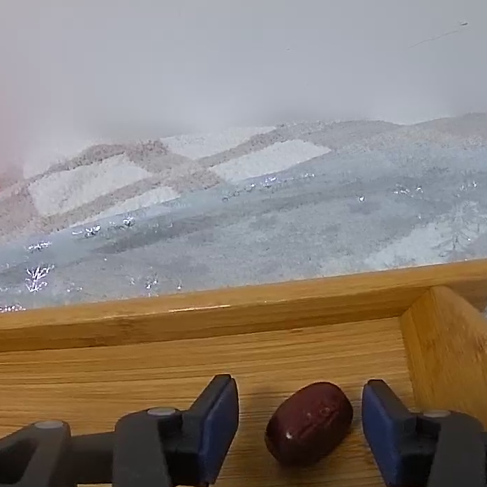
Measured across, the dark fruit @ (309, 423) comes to 3.0 centimetres.
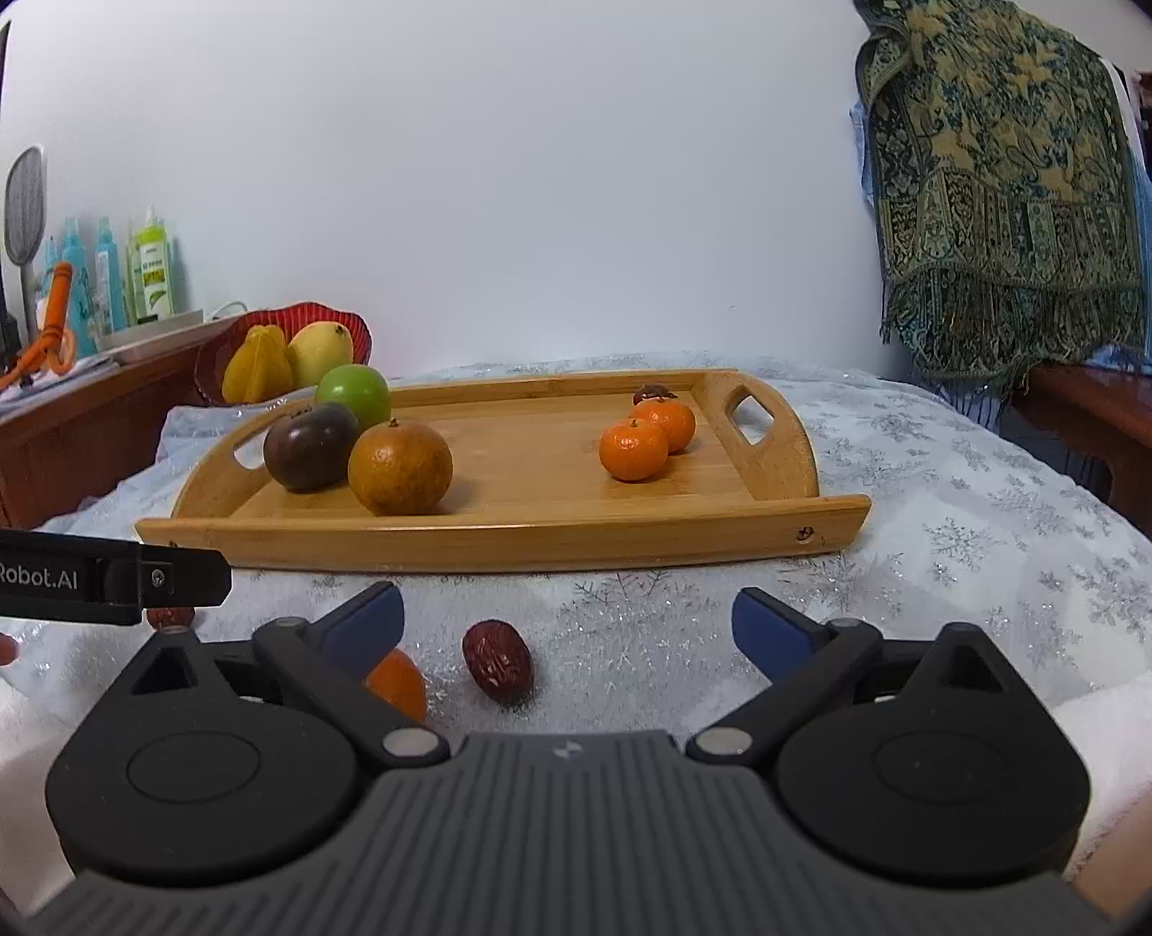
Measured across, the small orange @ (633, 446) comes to 3.7 centimetres.
